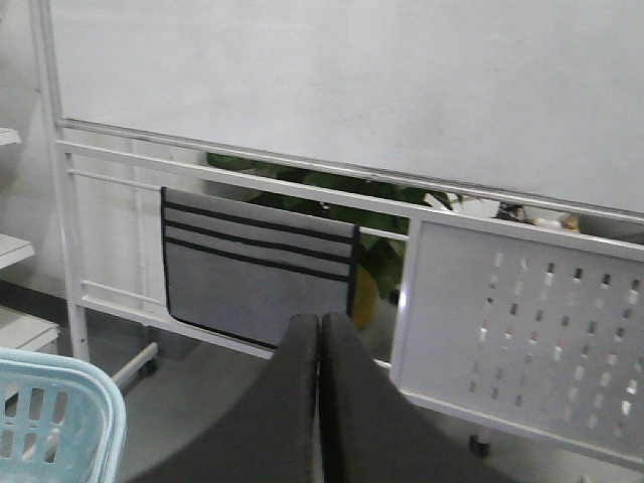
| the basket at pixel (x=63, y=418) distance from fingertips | 32.3cm |
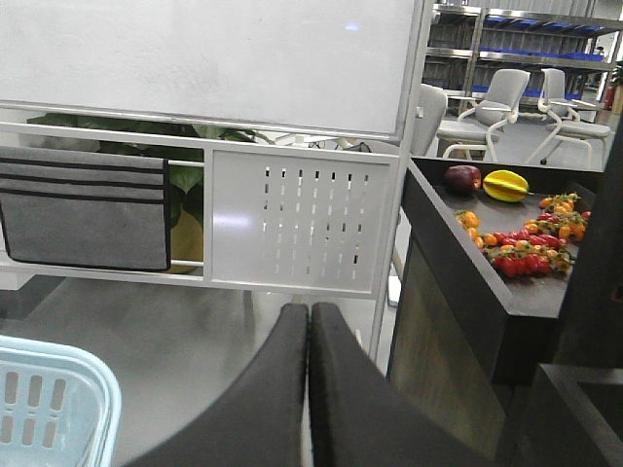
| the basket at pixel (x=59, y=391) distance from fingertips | 32.9cm |
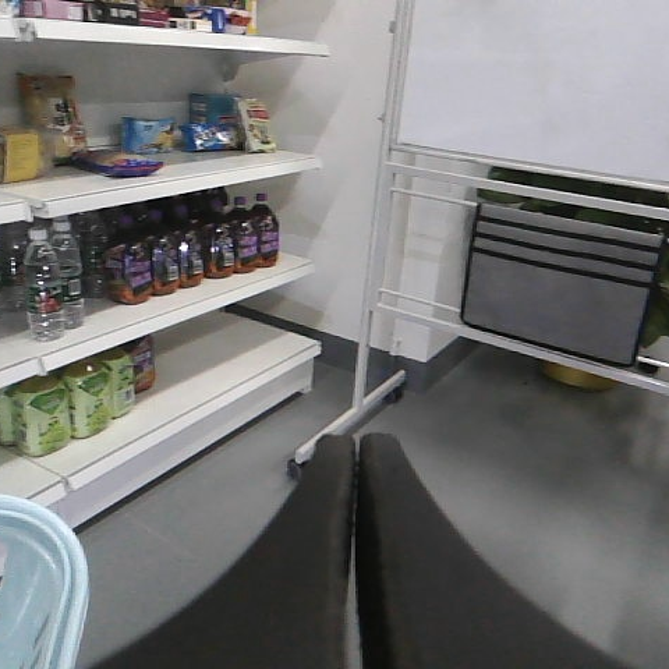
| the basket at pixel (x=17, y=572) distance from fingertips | 32.0cm |
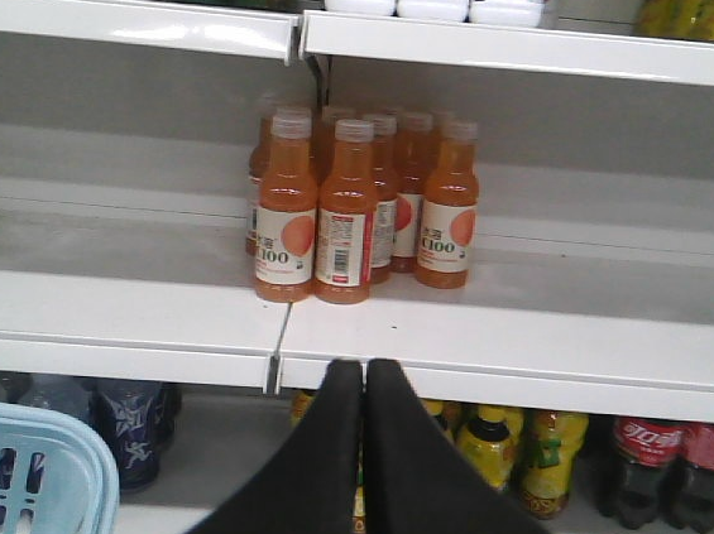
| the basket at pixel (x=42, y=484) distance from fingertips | 33.3cm |
